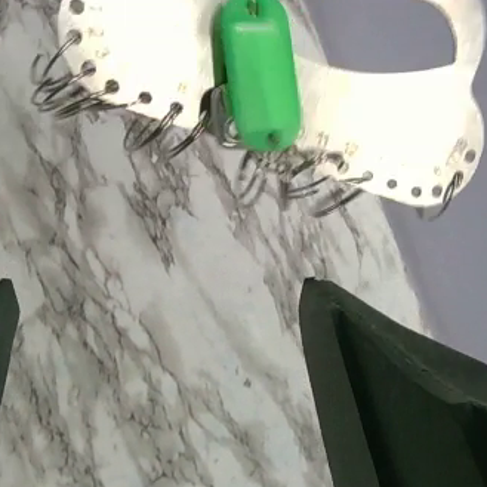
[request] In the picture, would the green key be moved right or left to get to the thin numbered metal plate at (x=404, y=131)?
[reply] Right
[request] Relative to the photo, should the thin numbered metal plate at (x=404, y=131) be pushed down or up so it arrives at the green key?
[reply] Up
